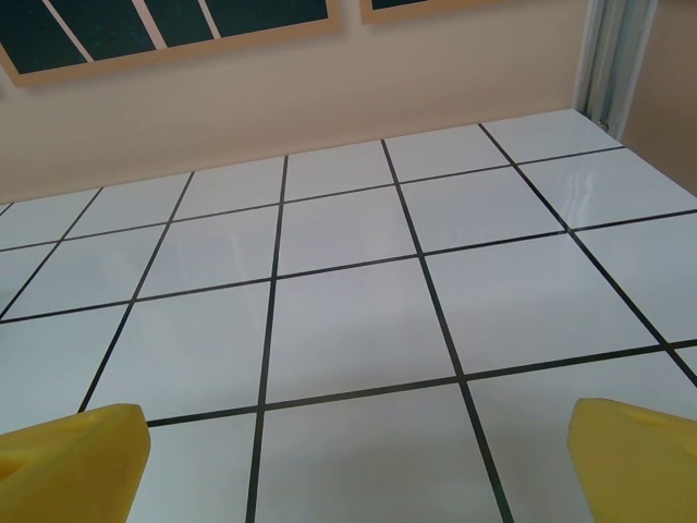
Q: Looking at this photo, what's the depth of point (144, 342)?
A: 261 mm
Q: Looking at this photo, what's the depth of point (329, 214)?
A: 345 mm
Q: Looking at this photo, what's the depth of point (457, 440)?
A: 186 mm
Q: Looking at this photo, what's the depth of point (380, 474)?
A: 179 mm
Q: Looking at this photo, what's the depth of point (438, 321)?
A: 240 mm
